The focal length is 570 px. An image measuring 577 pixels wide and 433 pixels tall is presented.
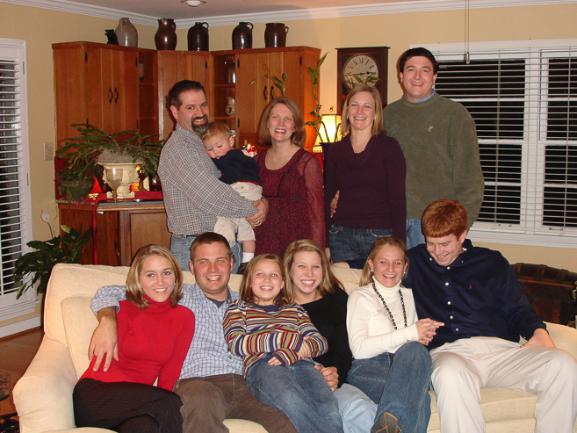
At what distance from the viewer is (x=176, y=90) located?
2.82 metres

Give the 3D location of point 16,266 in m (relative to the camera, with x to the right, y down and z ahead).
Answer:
(-2.25, 0.41, 4.80)

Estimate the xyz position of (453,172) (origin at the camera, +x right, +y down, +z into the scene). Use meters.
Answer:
(0.83, -0.22, 2.87)

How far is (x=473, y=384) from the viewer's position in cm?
225

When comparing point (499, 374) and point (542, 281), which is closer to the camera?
point (499, 374)

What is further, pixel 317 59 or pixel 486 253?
pixel 317 59

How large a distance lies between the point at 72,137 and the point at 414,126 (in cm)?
345

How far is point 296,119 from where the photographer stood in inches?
113

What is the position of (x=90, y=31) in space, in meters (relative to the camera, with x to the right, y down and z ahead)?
(-1.89, -1.76, 5.48)

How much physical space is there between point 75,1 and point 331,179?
3.55 metres

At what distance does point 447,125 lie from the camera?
2.84 meters

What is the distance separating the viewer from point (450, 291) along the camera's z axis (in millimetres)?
2564

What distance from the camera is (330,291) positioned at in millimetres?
2578

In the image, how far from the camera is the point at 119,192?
164 inches

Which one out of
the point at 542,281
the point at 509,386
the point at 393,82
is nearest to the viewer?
the point at 509,386

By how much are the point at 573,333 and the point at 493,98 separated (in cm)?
319

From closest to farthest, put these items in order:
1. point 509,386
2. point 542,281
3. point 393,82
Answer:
point 509,386
point 542,281
point 393,82

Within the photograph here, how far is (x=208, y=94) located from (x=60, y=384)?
425cm

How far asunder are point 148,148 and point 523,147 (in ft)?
10.8

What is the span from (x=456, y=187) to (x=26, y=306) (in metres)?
3.98

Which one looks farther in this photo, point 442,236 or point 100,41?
point 100,41

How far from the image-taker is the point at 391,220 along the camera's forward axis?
2.78 metres

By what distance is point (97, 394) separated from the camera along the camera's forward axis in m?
2.10
